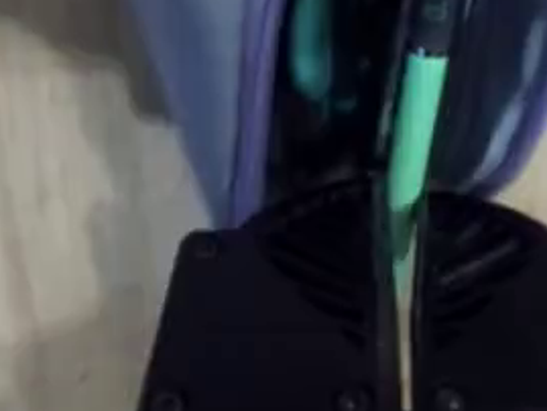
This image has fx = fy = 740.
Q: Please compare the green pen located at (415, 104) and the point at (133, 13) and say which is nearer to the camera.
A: The green pen located at (415, 104)
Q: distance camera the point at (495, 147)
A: 19.9 centimeters
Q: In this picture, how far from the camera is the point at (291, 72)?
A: 22.4 centimeters
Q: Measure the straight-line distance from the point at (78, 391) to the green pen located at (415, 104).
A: 18.1 centimeters
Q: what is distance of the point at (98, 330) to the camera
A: 28.4 centimeters
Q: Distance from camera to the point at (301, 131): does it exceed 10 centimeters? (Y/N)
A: Y
